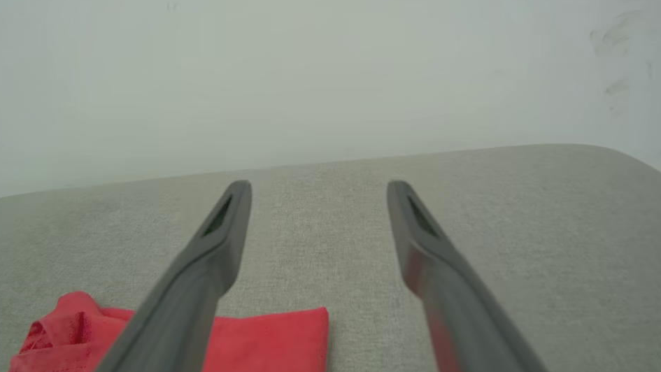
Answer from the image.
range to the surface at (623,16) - 548mm
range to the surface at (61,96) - 659mm
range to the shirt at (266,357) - 213mm
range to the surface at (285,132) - 667mm
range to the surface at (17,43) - 610mm
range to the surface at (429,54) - 590mm
